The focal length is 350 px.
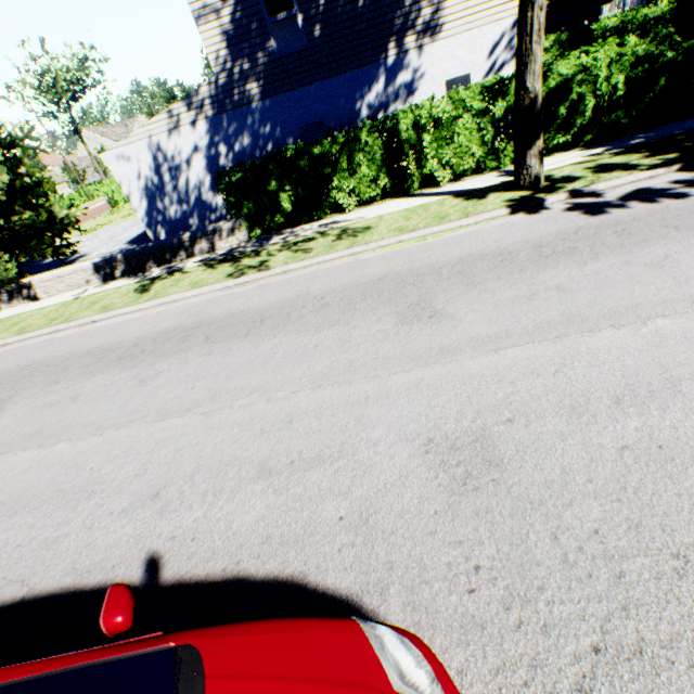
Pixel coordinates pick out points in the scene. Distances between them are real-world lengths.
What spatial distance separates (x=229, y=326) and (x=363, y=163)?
21.5ft

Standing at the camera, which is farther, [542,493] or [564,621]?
[542,493]

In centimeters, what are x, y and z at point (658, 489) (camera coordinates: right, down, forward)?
(237, 108, 263)

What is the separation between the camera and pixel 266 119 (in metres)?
12.0

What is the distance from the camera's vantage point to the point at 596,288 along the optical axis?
15.5 feet

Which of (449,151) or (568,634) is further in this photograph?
(449,151)

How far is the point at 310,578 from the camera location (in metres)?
2.77

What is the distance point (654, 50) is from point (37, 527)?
50.1ft

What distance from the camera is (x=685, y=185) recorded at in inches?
256

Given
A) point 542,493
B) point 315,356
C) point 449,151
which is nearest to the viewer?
point 542,493

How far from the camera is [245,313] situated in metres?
7.02

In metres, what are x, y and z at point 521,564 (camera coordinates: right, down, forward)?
(1.25, 1.56, 2.49)

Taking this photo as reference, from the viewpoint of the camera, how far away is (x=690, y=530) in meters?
2.39

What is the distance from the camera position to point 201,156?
12.6 metres

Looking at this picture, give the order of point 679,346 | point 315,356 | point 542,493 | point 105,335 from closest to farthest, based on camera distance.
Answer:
point 542,493
point 679,346
point 315,356
point 105,335

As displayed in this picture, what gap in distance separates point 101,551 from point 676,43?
15.2 metres

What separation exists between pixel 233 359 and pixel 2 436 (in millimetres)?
3968

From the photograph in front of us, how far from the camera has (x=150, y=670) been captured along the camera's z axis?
157cm

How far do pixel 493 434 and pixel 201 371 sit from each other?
449 centimetres

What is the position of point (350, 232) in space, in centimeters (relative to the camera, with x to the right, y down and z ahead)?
(10, -298, 905)

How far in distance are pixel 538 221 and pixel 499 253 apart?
4.84ft

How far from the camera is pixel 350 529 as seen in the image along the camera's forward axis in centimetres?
300

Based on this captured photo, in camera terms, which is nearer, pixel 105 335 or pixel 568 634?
pixel 568 634
